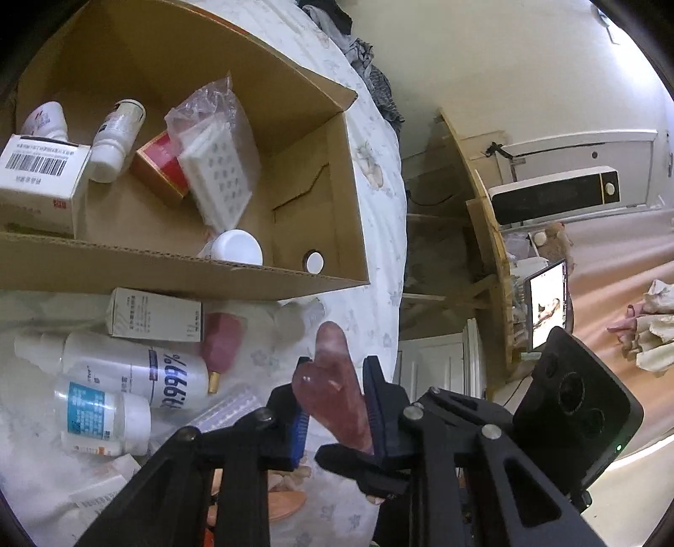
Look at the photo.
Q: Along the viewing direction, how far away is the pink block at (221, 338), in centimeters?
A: 18.2cm
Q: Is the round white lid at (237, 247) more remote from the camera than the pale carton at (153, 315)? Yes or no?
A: yes
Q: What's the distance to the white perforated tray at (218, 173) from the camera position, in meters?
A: 0.164m
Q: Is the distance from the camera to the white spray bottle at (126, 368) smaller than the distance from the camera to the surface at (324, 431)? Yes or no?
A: yes
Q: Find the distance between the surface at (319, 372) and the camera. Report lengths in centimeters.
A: 9.7cm
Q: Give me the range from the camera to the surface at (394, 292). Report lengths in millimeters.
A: 445mm
